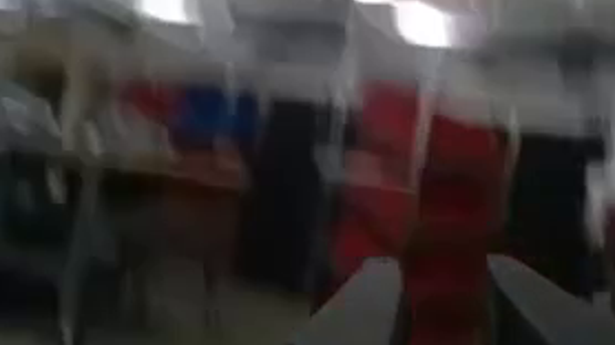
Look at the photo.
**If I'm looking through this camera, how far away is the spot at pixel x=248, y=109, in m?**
4.39 meters.

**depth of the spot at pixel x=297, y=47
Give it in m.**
4.42 meters.

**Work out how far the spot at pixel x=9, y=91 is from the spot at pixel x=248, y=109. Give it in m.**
1.30 meters.

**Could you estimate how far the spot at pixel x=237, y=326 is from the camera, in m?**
4.46 meters.

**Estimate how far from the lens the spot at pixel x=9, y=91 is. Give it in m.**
4.02 meters.

